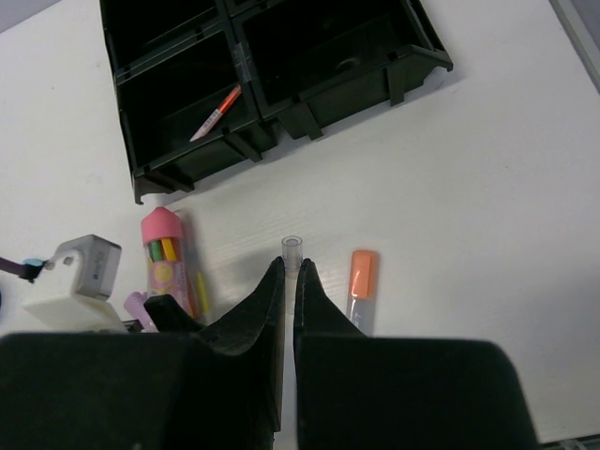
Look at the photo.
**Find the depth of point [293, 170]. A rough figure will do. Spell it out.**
sixteen inches

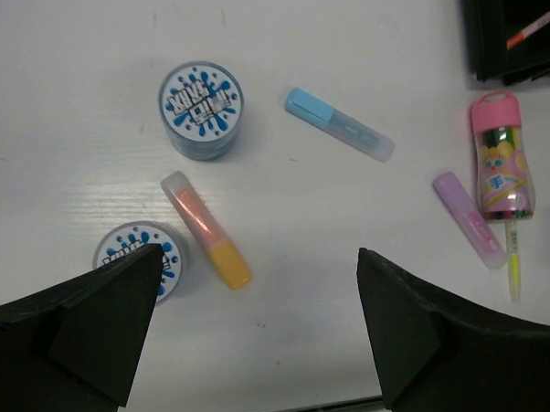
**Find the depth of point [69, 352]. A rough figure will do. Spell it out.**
three inches

